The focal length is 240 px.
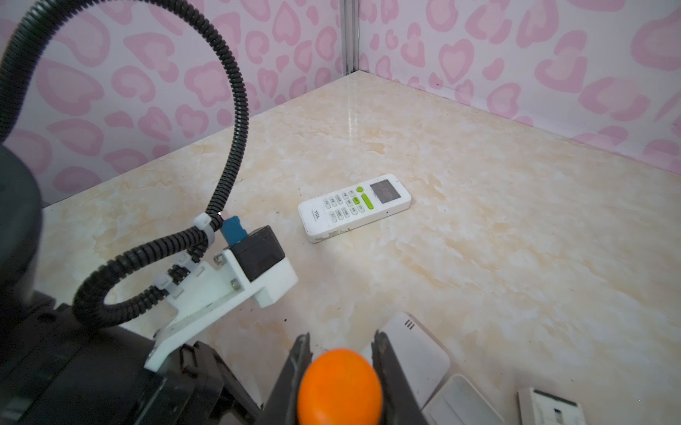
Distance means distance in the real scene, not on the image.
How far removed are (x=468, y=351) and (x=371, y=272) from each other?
104 millimetres

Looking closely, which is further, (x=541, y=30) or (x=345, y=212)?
(x=541, y=30)

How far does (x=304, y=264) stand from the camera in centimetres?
26.8

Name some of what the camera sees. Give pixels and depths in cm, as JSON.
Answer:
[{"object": "screwdriver", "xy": [339, 390], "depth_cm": 6.4}]

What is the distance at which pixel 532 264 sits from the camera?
9.76 inches

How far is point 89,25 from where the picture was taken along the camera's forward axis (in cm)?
36.1

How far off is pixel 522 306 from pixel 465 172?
186 millimetres

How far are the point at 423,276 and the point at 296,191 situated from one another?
20.1 centimetres

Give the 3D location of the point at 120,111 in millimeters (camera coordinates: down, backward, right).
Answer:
(-172, -428, -393)

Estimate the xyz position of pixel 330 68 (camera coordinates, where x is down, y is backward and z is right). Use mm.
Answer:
(-378, -664, -23)

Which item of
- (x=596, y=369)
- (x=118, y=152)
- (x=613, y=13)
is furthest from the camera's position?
(x=118, y=152)

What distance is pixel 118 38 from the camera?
1.267ft

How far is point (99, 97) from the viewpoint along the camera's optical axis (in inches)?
15.88

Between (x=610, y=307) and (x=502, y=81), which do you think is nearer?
(x=610, y=307)

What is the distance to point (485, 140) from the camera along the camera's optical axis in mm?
394

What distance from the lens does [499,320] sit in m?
0.21

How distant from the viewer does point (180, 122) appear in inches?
19.58

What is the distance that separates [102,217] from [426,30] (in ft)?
2.15
